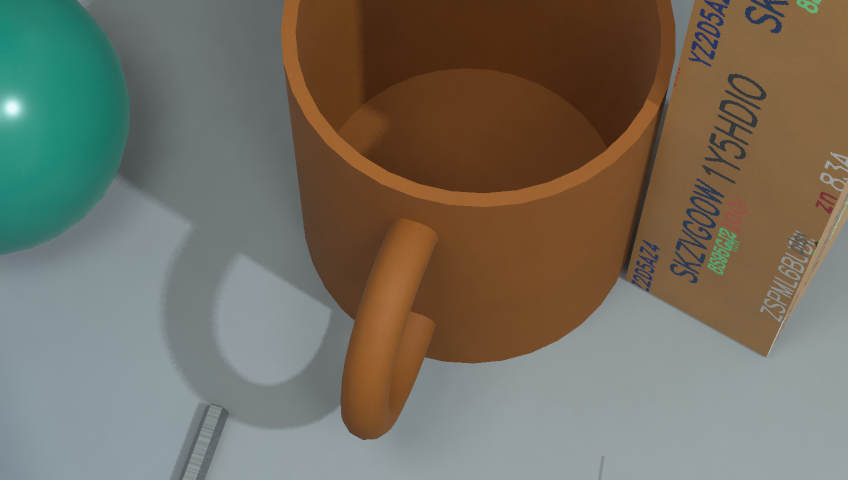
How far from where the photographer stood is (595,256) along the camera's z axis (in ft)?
1.37

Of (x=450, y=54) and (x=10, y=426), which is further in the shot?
(x=450, y=54)

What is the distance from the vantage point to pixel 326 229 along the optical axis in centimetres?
42.0

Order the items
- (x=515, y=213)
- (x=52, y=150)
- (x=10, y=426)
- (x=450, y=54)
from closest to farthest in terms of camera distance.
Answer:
(x=515, y=213) < (x=52, y=150) < (x=10, y=426) < (x=450, y=54)

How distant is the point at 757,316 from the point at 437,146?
90 mm

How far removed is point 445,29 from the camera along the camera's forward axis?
45.9 centimetres

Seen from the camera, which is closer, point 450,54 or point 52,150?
point 52,150

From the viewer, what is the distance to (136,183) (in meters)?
0.47

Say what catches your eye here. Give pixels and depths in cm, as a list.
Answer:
- mug (474, 134): 46.9 cm

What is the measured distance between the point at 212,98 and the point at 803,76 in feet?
0.59

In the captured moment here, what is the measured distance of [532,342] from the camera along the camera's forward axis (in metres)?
0.44

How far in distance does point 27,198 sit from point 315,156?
0.07 meters

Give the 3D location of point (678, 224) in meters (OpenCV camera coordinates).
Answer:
(0.056, -0.003, 0.418)

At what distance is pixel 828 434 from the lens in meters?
0.44

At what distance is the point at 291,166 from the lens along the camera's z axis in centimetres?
47.0

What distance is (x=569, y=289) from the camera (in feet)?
1.39

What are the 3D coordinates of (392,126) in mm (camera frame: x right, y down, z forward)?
(-8, -28, 470)
